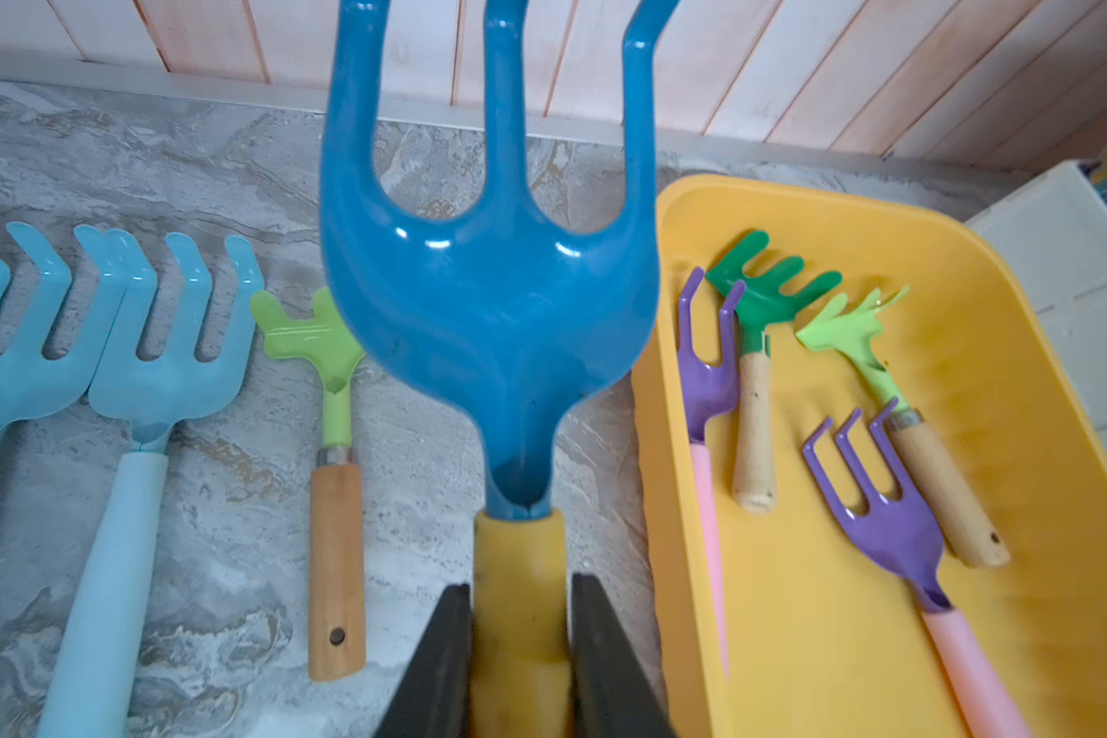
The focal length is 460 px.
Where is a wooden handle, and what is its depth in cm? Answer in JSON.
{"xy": [335, 481], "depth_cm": 20.7}
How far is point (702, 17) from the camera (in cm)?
32.3
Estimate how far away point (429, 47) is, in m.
0.318
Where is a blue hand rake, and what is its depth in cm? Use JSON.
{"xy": [172, 389], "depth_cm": 22.0}
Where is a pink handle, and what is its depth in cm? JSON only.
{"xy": [986, 691], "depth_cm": 22.3}
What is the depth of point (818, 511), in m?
0.258
